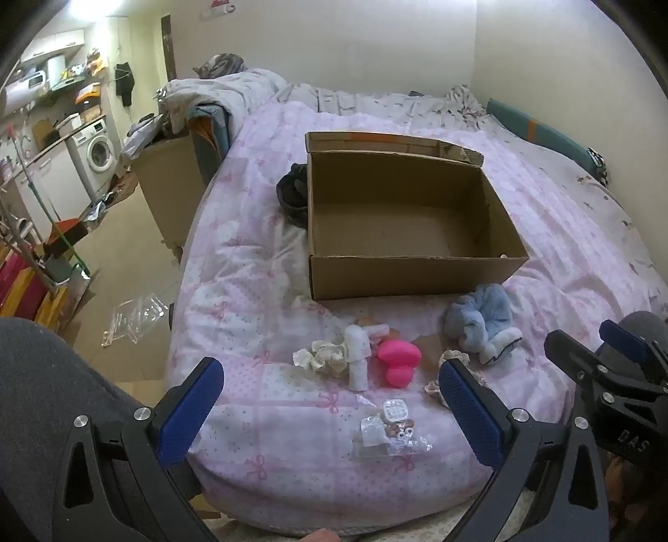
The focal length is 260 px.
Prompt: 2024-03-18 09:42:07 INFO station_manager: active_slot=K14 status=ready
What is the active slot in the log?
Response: K14

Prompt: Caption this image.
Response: Cardboard box and small items on a bed

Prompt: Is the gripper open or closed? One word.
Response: Open

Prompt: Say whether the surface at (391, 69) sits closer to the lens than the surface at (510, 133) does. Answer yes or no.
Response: no

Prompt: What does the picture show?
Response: Black gripper jaws with blue pads reach over a bed with pink patterned bedding, holding an open cardboard box and several small items, with a kitchen area and washing machine behind.

